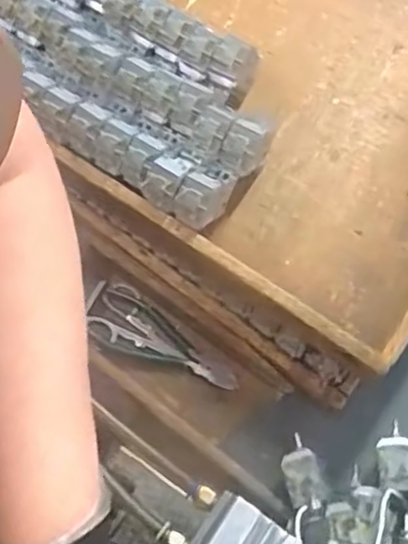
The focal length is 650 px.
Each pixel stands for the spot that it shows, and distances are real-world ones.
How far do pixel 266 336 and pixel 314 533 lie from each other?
142 mm

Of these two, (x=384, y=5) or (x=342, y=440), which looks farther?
(x=384, y=5)

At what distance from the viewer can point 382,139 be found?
50.5 centimetres

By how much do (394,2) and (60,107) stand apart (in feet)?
1.029

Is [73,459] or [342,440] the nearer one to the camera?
[73,459]

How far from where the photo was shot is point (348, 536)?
0.395m

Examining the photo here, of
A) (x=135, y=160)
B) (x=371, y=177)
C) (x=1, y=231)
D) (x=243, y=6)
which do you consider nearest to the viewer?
(x=1, y=231)

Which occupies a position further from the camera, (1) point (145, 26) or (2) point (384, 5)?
(2) point (384, 5)

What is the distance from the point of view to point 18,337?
31.7cm

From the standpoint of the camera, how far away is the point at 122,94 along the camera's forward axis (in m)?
0.475

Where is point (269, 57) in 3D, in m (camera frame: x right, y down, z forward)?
(0.055, -0.179, 0.530)

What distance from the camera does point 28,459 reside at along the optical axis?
1.022ft

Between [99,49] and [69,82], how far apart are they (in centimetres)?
4.1

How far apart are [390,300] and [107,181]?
0.715 feet

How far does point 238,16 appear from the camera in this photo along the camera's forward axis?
55.1cm

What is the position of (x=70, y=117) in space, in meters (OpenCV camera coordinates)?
(-0.094, -0.110, 0.452)

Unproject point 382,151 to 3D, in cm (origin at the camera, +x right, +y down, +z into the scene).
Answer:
(14.0, -9.5, 50.0)

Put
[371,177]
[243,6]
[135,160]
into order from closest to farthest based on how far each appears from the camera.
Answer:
[135,160] < [371,177] < [243,6]

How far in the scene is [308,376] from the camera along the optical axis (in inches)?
19.19

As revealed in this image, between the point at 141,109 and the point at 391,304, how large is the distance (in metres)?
0.228

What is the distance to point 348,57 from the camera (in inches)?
20.63

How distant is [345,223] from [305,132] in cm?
8.6

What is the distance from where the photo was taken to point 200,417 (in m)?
0.508
